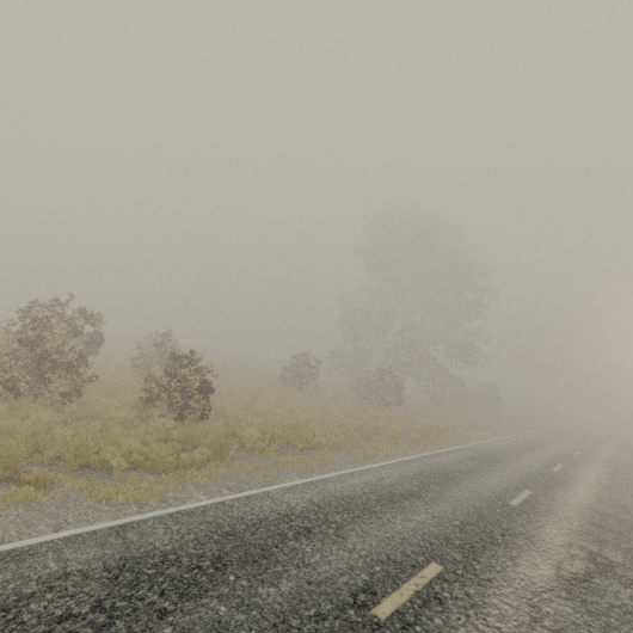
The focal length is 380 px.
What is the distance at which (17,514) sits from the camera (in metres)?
5.48

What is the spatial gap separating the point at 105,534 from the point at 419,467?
970cm

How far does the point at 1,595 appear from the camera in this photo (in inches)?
143

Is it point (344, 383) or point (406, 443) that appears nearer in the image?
point (406, 443)

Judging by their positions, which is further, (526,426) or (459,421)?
(526,426)

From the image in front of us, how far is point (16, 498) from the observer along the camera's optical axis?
564 centimetres

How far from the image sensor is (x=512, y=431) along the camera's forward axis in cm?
2881

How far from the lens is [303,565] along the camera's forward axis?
525cm

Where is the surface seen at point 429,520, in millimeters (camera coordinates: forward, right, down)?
(7858, 2307, 4218)

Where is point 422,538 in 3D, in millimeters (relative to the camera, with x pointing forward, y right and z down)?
(6922, 1908, 4052)

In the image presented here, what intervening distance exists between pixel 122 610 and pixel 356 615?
2.61 m

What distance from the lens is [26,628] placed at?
3.30 metres

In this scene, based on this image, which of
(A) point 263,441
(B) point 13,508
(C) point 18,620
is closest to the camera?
(C) point 18,620

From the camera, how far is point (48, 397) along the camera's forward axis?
477 inches

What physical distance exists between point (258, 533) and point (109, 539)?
2183 mm

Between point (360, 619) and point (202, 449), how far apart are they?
5957 millimetres

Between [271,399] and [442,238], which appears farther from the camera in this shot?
[442,238]

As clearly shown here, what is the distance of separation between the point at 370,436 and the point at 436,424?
760 cm

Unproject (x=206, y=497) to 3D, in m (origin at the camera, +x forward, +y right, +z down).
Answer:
(7.35, -2.21, 3.61)

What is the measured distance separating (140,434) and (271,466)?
367cm

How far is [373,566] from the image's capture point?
5591mm

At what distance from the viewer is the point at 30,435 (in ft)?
24.9

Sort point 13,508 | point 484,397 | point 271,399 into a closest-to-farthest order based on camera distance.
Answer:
1. point 13,508
2. point 271,399
3. point 484,397
